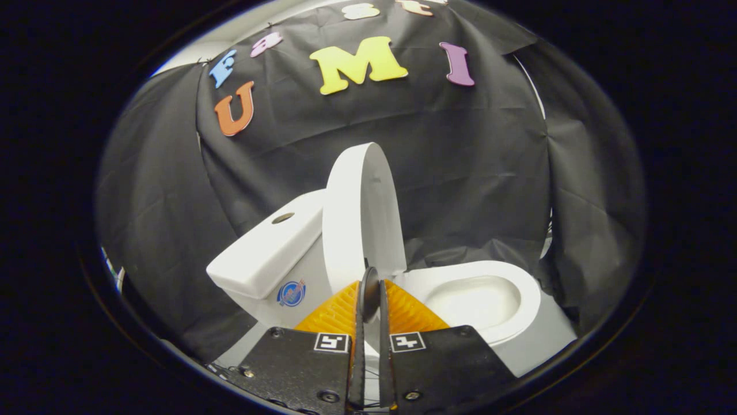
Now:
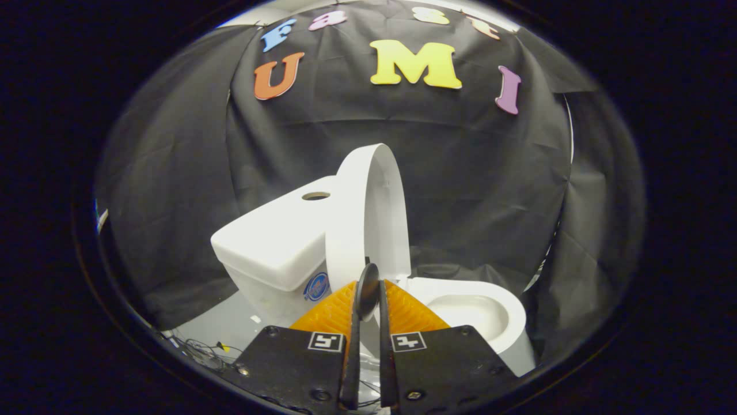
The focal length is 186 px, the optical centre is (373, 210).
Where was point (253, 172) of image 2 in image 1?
[245, 206]
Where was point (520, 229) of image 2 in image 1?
[515, 196]
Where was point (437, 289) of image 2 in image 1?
[437, 277]
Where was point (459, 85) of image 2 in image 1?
[405, 73]
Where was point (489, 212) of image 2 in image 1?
[479, 187]
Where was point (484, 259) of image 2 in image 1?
[489, 235]
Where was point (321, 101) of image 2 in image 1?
[283, 124]
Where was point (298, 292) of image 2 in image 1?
[271, 300]
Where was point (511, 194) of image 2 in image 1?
[494, 164]
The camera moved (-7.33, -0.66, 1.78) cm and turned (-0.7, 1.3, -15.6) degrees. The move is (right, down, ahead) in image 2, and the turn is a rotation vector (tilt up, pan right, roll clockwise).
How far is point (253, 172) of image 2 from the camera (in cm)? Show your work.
In image 1: (245, 206)
Lens distortion: too large to triangulate
Depth: about 104.3 cm
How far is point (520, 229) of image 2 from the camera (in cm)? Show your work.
In image 1: (515, 196)
Lens distortion: too large to triangulate
Depth: about 85.6 cm
